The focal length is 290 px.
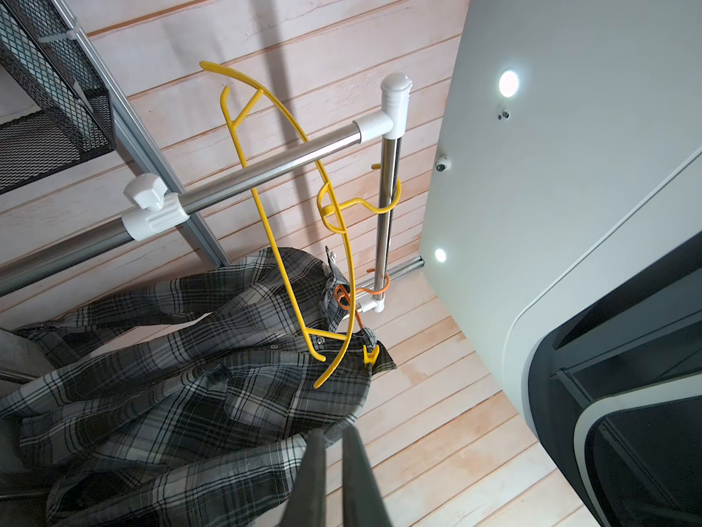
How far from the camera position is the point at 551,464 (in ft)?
2.46

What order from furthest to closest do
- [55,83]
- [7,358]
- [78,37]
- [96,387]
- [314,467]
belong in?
[7,358] > [96,387] > [78,37] > [55,83] > [314,467]

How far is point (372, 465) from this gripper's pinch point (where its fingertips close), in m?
0.78

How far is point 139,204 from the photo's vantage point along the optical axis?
0.23 meters

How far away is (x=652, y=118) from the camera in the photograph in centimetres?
112.9

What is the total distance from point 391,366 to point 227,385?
0.841ft

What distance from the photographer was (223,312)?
20.09 inches

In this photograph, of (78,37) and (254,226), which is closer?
(78,37)

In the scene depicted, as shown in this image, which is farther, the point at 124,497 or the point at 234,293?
the point at 234,293

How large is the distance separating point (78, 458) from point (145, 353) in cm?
15.5

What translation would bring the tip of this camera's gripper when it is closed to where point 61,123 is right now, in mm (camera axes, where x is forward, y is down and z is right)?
(135, -160, -232)

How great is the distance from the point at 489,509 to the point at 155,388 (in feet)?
2.55

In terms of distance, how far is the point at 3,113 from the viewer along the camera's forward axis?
11.91 inches

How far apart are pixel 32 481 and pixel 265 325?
0.40 meters

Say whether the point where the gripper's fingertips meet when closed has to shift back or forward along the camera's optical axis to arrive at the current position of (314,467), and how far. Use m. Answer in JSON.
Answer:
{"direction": "back", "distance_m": 0.024}

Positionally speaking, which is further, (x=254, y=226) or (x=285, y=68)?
(x=254, y=226)

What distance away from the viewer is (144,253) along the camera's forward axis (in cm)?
51.3

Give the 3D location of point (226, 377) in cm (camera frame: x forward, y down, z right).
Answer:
(44.0, 16.3, -19.3)

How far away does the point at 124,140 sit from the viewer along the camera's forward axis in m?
0.34

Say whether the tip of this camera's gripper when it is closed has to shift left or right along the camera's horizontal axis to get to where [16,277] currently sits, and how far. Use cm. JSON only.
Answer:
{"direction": "left", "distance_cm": 27.7}

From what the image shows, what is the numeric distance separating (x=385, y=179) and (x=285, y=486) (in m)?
0.40

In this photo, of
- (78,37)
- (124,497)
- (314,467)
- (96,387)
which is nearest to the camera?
(314,467)

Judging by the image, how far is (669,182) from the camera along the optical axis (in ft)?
3.81

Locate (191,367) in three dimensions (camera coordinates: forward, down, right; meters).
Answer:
(0.425, 0.146, -0.240)

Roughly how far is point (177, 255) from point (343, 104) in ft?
1.33

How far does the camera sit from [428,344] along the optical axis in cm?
89.0

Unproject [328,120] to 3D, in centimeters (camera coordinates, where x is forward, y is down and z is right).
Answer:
(52.2, -23.4, -4.2)
